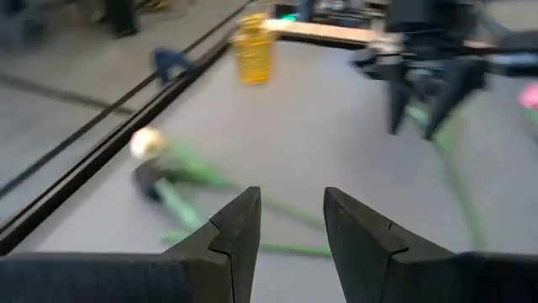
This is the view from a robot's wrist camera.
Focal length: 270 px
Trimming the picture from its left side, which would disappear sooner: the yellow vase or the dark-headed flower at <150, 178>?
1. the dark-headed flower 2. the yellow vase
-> 1.
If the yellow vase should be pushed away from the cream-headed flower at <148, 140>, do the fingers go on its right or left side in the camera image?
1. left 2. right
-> 1.
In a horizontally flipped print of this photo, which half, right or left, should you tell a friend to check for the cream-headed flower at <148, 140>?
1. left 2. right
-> 2.
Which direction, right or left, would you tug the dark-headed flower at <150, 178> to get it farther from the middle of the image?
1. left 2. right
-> 1.
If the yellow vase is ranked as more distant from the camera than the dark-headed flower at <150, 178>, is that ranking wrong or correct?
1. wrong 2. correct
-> 2.
